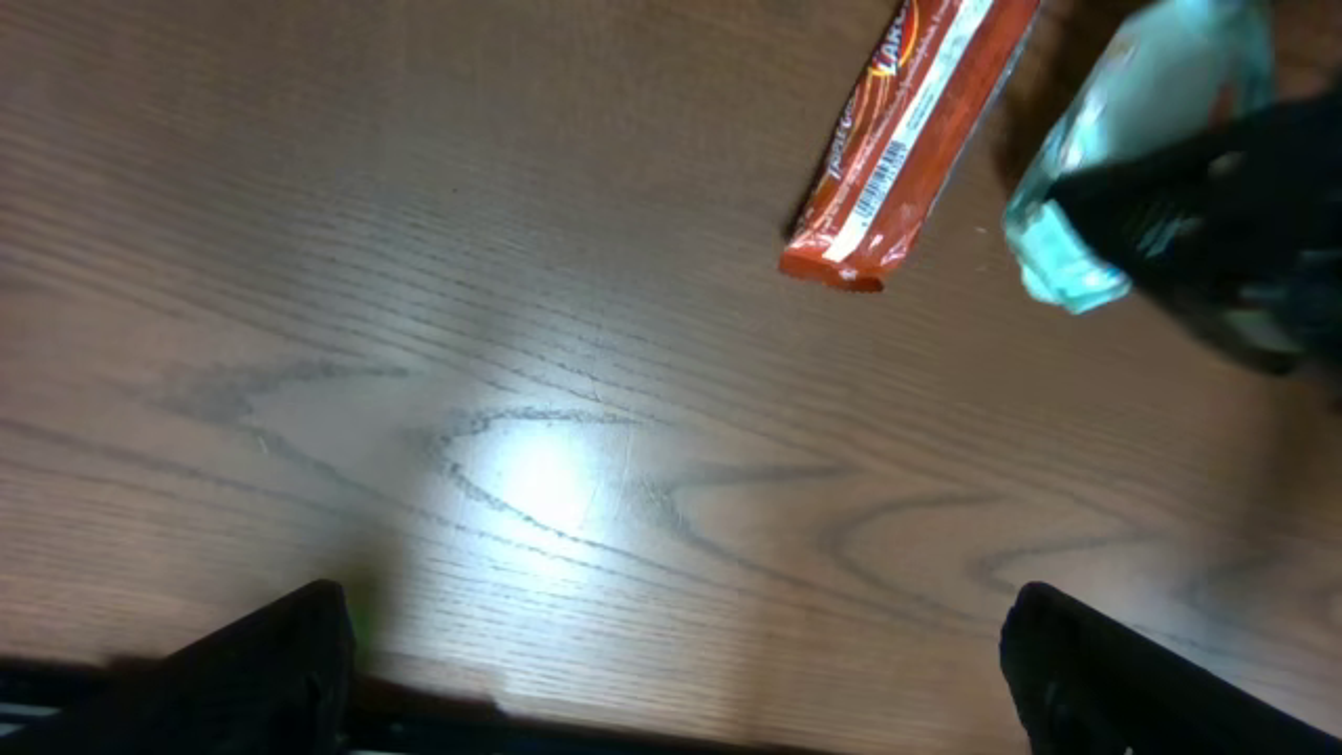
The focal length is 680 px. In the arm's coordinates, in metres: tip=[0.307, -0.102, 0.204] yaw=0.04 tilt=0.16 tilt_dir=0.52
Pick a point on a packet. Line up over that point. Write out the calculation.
Packet: pixel (948, 49)
Going straight down, the gripper lands at: (601, 272)
Gap right in the picture ≈ 0.131 m
Gap up in the picture ≈ 0.088 m
Picture right, in the arm's axes = (cos(yaw), sin(yaw)) = (cos(0.04), sin(0.04)) = (0.999, 0.040)
Picture up, in the arm's axes = (-sin(yaw), cos(yaw)) = (-0.040, 0.999)
Move = gap right · picture right + gap up · picture up = 0.131 · (0.999, 0.040) + 0.088 · (-0.040, 0.999) = (0.127, 0.093) m
Target = tip + move = (0.307, -0.102) + (0.127, 0.093) = (0.434, -0.009) m
Length of the move = √(0.127² + 0.093²) = 0.157 m
Already lined up (within 0.02 m)? 0.157 ≥ 0.02, so no
